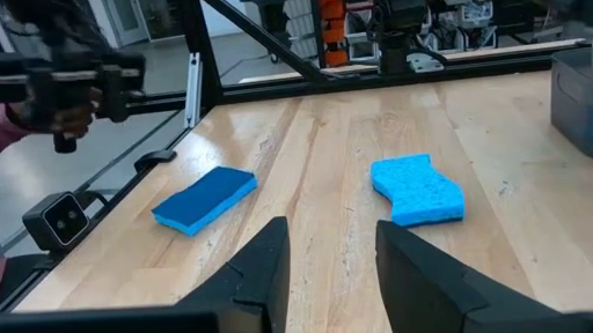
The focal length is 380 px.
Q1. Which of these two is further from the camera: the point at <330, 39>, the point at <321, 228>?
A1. the point at <330, 39>

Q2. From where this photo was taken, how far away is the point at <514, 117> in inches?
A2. 19.6 inches

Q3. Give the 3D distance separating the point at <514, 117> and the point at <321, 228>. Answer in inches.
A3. 12.9 inches

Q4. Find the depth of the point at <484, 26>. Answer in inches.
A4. 79.3 inches

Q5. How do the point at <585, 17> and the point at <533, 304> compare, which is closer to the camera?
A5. the point at <533, 304>

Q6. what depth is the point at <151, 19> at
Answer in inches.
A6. 190.0 inches

